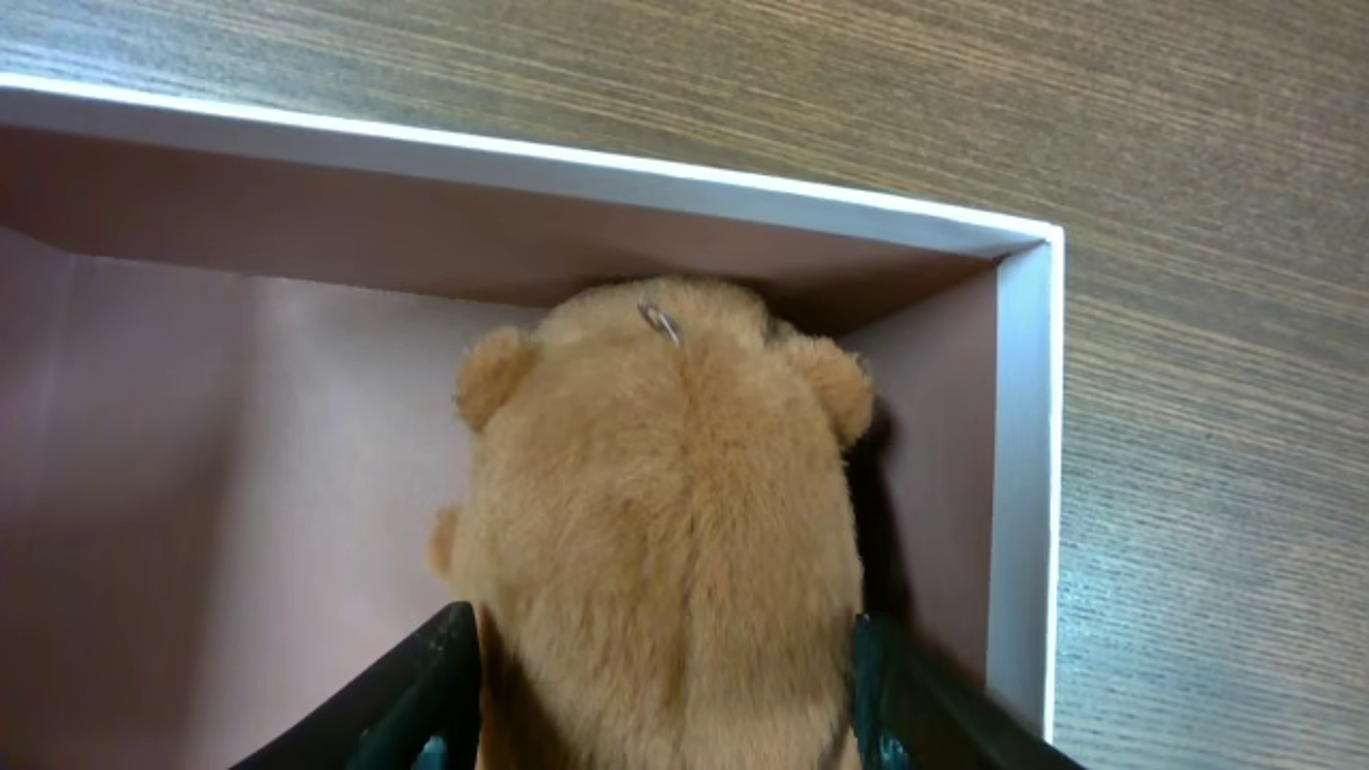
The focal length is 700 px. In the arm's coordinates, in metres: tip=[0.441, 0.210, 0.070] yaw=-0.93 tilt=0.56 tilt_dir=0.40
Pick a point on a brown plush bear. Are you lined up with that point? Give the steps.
Brown plush bear: at (666, 533)
Going straight down, the gripper lands at: (676, 637)
Gap right in the picture: about -0.003 m
Gap up in the picture: about 0.015 m
Picture right, in the arm's axes = (cos(yaw), sin(yaw)) = (cos(-0.93), sin(-0.93)) = (0.598, -0.802)
Picture up, in the arm's axes = (-sin(yaw), cos(yaw)) = (0.802, 0.598)
Move = gap right * picture right + gap up * picture up = -0.003 * (0.598, -0.802) + 0.015 * (0.802, 0.598) = (0.010, 0.011) m
Target = tip + move = (0.441, 0.210) + (0.010, 0.011) = (0.451, 0.221) m
Distance to move = sqrt(0.010^2 + 0.011^2) = 0.015 m
Lined up (within 0.02 m)? 0.015 < 0.02, so yes
